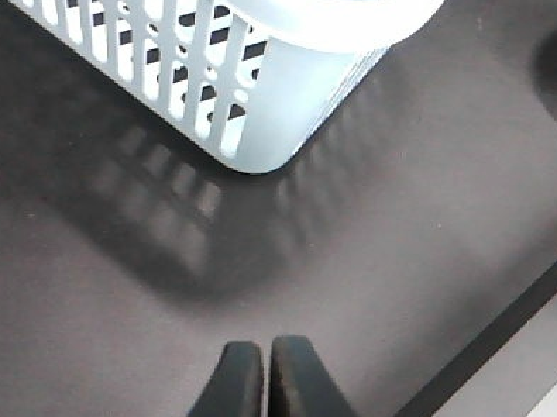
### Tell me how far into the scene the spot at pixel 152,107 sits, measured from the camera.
I'd estimate 0.346 meters.

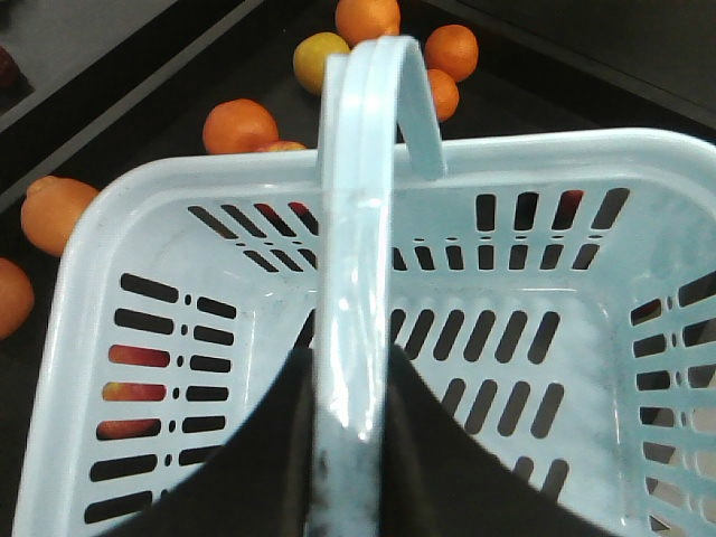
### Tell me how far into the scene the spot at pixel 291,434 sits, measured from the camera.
I'd estimate 0.081 meters.

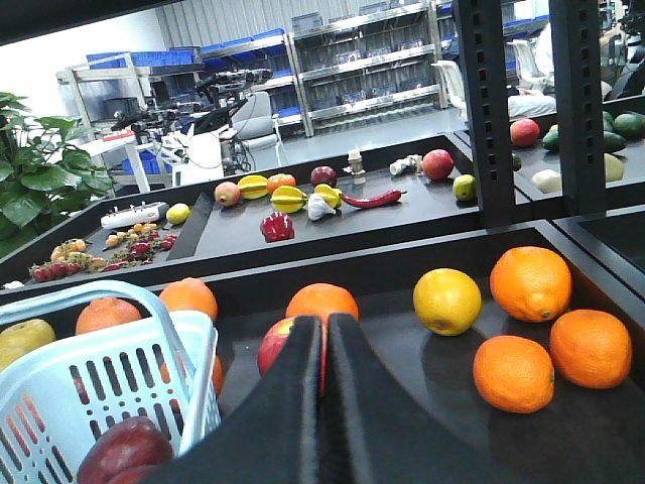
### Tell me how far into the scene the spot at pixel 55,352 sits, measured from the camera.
I'd estimate 0.489 meters.

